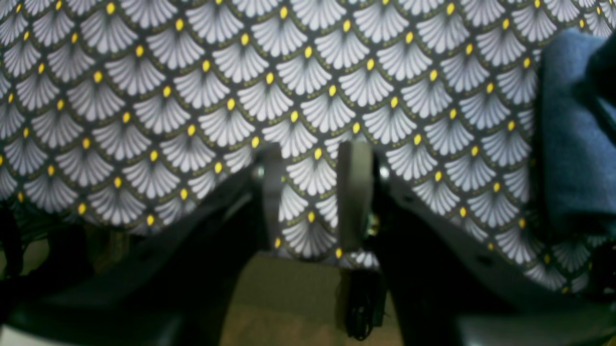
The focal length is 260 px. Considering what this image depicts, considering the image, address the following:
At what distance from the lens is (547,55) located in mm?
155

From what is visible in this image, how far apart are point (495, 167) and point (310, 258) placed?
12.9 centimetres

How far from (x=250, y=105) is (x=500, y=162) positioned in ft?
0.522

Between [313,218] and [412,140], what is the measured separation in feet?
0.255

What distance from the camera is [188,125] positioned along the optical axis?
156 millimetres

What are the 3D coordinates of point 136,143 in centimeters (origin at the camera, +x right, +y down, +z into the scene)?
(-10.6, -1.9, 15.6)

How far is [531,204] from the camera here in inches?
6.45

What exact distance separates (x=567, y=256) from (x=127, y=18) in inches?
12.13

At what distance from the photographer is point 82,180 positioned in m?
0.155

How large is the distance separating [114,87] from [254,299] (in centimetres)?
100.2

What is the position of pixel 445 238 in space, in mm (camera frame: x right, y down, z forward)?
(33, 16, 66)

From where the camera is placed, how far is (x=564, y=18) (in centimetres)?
15.8

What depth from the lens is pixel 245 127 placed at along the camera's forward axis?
15.8 cm

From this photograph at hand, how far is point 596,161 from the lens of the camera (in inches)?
5.08

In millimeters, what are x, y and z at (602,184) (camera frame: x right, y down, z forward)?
(141, 4, 125)

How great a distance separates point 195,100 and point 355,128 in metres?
0.098

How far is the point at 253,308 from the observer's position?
3.282 feet

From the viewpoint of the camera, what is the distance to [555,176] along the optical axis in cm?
14.5
